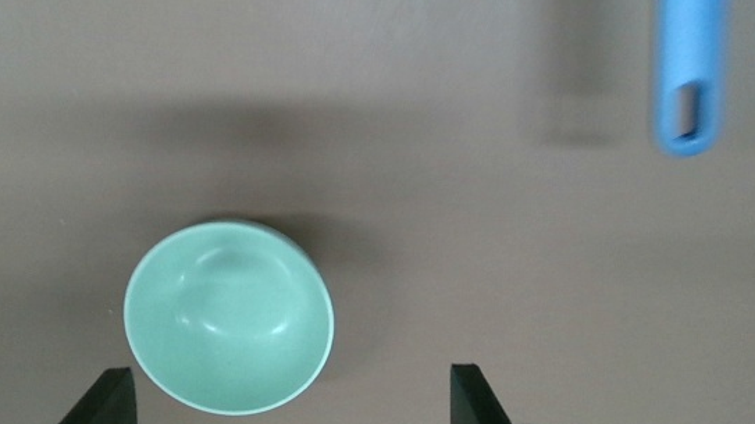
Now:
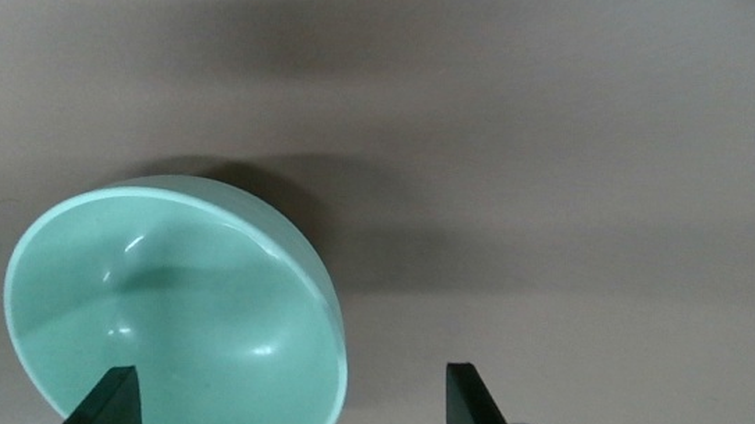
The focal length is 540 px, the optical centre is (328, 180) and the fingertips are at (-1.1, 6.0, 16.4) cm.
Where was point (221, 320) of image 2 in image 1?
[250, 311]
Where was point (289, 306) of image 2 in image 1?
[295, 301]
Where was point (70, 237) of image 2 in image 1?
[163, 257]
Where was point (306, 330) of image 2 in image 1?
[305, 316]
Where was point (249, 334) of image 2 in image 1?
[267, 321]
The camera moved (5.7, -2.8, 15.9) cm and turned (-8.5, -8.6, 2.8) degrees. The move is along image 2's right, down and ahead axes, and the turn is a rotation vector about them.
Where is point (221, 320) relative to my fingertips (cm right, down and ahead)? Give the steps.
Same point in image 1: (250, 311)
Lens distortion: small
With the camera's turn undone = (250, 311) rotated by (8.5, 8.6, -2.8) degrees = (337, 229)
Parallax in x = 337 − 221 = 116 px
Pixels from centre = 337 − 328 = 9 px
Depth = (focal length × move right − pixels from centre × move ahead) ÷ parallax = (540 × 5.7 − 9 × 15.9) ÷ 116 = (3078 − 143.1) ÷ 116 = 2934.9 ÷ 116 = 25.3 cm
Right of the camera = (x − centre x) × depth ÷ focal length = (221 − 328) × 25.3 ÷ 540 = -5.0 cm
Down from the camera = (y − centre y) × depth ÷ focal length = (320 − 180) × 25.3 ÷ 540 = 6.6 cm
From the fingertips = (right, down, depth) − fingertips = (-5.0, 6.6, 25.3) − (-1.1, 6.0, 16.4) = (-3.9, 0.6, 8.9) cm
Would the fingertips close on that exact spot? no
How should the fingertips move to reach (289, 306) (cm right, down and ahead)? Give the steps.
Same point in image 1: (295, 301)
Lens distortion: small
With the camera's turn undone = (295, 301) rotated by (8.5, 8.6, -2.8) degrees = (380, 219)
Parallax in x = 380 − 289 = 91 px
Pixels from centre = 380 − 328 = 52 px
Depth = (focal length × move right − pixels from centre × move ahead) ÷ parallax = (540 × 5.7 − 52 × 15.9) ÷ 91 = (3078 − 826.8) ÷ 91 = 2251.2 ÷ 91 = 24.7 cm
Right of the camera = (x − centre x) × depth ÷ focal length = (289 − 328) × 24.7 ÷ 540 = -1.8 cm
Down from the camera = (y − centre y) × depth ÷ focal length = (306 − 180) × 24.7 ÷ 540 = 5.8 cm
From the fingertips = (right, down, depth) − fingertips = (-1.8, 5.8, 24.7) − (-1.1, 6.0, 16.4) = (-0.7, -0.2, 8.3) cm
Would the fingertips close on that exact spot? no
